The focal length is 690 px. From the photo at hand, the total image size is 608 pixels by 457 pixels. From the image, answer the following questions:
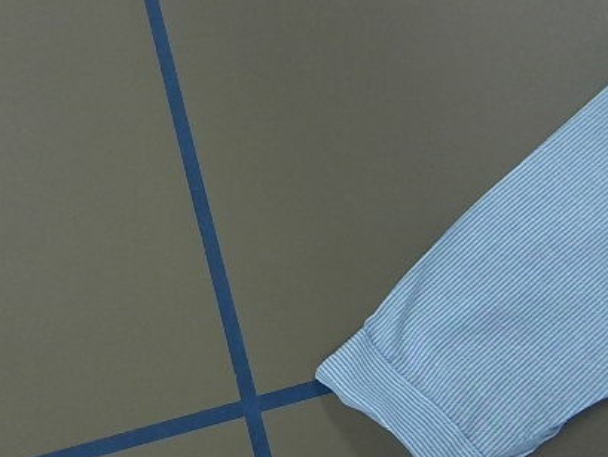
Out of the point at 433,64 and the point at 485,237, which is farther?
the point at 433,64

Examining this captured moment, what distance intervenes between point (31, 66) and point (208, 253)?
191 mm

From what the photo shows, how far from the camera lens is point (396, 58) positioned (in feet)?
1.546

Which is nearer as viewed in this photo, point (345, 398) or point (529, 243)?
point (345, 398)

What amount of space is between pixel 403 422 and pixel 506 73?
23.6cm

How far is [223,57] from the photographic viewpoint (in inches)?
18.91

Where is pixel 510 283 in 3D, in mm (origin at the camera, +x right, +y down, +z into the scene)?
(126, 34, 426)

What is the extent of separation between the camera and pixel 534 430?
395mm

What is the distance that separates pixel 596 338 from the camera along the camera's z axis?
41.4 cm

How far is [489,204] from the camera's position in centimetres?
44.0

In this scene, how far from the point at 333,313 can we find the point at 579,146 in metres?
0.188

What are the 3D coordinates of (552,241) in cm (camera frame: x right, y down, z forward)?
(15.3, 0.8, 43.1)

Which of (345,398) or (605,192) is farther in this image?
(605,192)

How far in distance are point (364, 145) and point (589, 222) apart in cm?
14.8

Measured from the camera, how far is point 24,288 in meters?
0.448

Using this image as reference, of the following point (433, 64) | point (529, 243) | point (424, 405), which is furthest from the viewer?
point (433, 64)

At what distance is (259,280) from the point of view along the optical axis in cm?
43.9

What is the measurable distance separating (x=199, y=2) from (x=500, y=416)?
0.340 m

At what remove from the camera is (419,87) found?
18.30 inches

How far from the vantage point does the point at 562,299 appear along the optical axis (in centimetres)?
42.2

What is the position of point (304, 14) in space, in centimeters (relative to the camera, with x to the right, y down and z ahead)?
(0.0, -14.8, 48.4)

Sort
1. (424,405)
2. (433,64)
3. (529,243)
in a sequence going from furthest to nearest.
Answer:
1. (433,64)
2. (529,243)
3. (424,405)

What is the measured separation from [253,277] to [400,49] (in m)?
0.183
